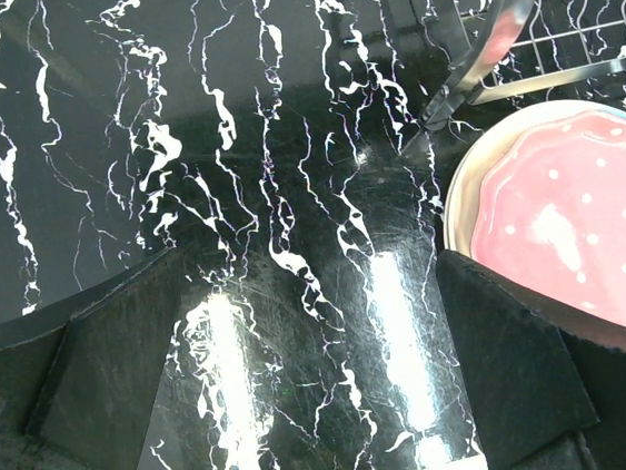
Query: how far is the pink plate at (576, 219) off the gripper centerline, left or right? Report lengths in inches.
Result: 7.7 in to the right
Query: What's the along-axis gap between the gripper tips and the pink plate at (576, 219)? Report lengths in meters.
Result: 0.122 m
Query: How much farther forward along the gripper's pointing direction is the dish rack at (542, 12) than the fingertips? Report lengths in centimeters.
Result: 29.4 cm
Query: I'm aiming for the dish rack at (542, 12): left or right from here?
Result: Right
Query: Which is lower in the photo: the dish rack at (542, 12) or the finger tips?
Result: The finger tips
